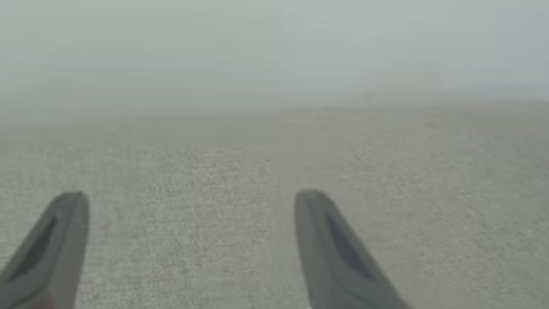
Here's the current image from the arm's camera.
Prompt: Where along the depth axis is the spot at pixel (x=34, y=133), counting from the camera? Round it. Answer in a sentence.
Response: Measured from the camera, the spot at pixel (x=34, y=133) is 0.33 metres away.

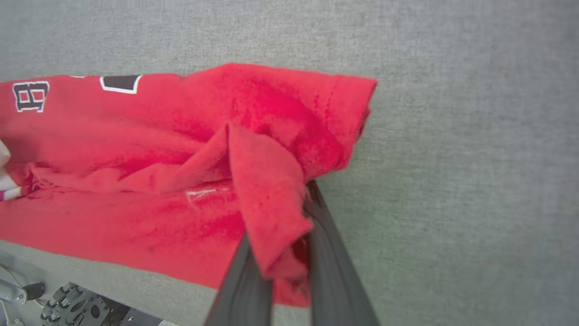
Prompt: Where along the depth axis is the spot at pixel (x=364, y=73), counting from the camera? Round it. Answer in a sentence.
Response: Measured from the camera, the spot at pixel (x=364, y=73) is 0.12 metres away.

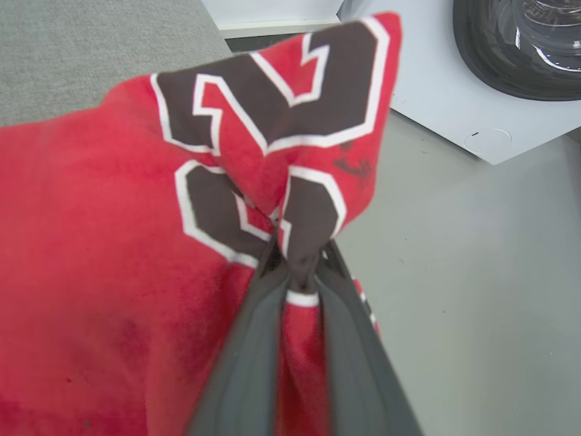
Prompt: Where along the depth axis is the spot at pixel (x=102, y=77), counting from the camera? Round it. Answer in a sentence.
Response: Measured from the camera, the spot at pixel (x=102, y=77) is 0.17 metres away.

